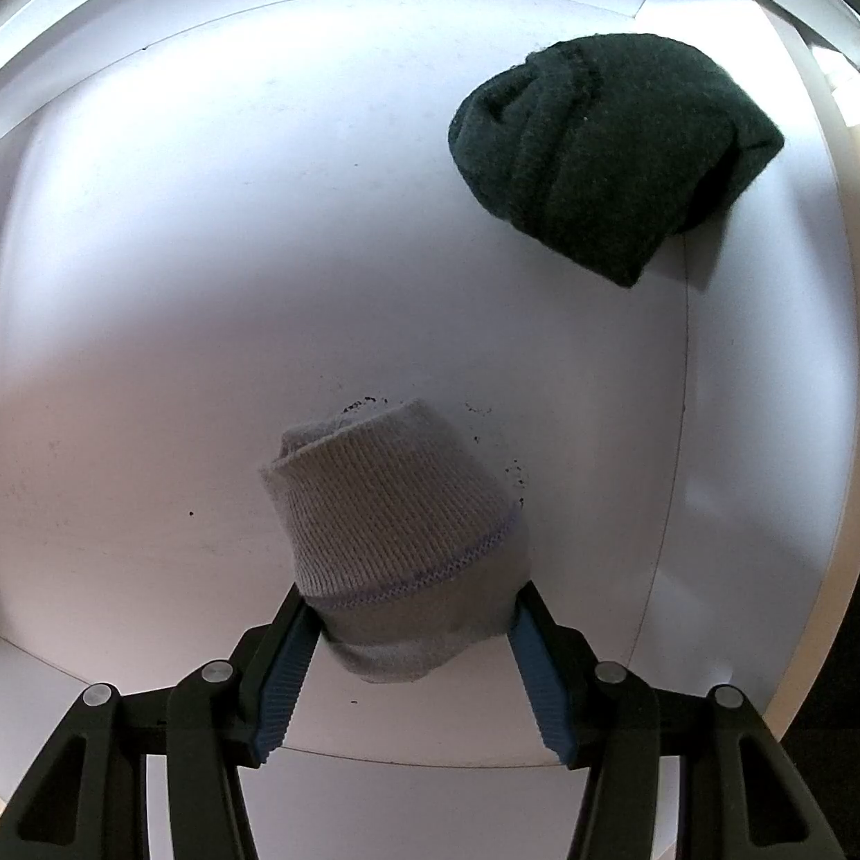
**Question:** Estimate the rolled grey sock at (394, 526)'s real width, not how big it looks in the image. Answer in a sentence.
**Answer:** The real-world width of the rolled grey sock at (394, 526) is close to 59 millimeters.

**Question:** Tell me how far into the scene the rolled grey sock at (394, 526) sits, measured from the camera. Answer in a sentence.
**Answer:** Seen from the camera, the rolled grey sock at (394, 526) lies at a depth of 96 millimeters.

**Question:** What's the straight distance from the rolled grey sock at (394, 526) over to the white tray at (145, 270)? Answer in a sentence.
**Answer:** Measured in 3D, the distance from the rolled grey sock at (394, 526) to the white tray at (145, 270) is 156 millimeters.

**Question:** For this image, determine the depth of the white tray at (145, 270). Answer in a sentence.
**Answer:** The range from the camera to the white tray at (145, 270) is 142 millimeters.

